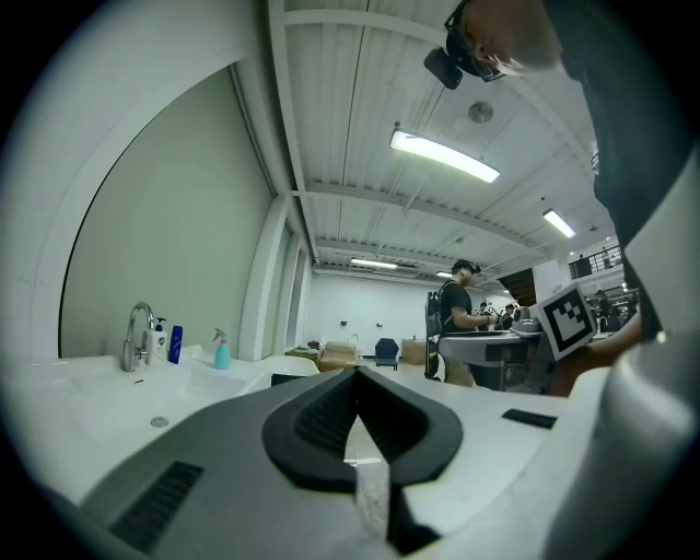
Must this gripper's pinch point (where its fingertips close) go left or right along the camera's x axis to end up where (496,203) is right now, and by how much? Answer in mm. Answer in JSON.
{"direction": "right", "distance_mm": 2197}

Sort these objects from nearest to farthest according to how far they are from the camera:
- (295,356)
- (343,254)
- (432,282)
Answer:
(295,356) → (343,254) → (432,282)

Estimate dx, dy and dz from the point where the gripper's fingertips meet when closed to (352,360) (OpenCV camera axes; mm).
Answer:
(-14, 1211, 2372)

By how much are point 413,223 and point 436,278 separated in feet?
8.549

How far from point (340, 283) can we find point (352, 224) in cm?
205.6

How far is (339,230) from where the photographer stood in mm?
3366

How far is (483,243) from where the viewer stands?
3.046 m

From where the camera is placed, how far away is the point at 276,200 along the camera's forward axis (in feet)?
6.249

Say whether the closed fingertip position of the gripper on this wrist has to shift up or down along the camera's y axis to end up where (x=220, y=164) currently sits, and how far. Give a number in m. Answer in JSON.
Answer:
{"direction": "up", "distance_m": 0.889}

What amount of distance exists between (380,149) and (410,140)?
544 mm

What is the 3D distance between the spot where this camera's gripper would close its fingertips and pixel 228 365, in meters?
0.906

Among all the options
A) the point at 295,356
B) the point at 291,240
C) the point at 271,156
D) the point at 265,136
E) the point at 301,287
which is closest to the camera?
the point at 265,136

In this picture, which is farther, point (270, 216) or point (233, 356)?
point (270, 216)

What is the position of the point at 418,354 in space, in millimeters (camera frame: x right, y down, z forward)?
(1844, 2093, 4278)

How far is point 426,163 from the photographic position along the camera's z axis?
1.631 m

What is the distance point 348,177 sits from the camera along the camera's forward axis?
79.29 inches

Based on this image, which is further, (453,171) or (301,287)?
(301,287)

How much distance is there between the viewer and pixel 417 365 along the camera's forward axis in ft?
13.498

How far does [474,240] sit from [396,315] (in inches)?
111.76

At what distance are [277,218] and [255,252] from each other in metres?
0.504

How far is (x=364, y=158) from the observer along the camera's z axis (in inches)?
66.38

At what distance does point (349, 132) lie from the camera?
1381 mm

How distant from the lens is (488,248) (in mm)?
3230

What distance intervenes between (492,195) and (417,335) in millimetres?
4026

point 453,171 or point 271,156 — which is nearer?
point 271,156

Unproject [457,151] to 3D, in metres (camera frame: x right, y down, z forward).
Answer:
(0.936, -1.163, 1.106)

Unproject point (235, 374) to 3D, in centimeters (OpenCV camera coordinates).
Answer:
(-54.4, 43.5, 61.2)
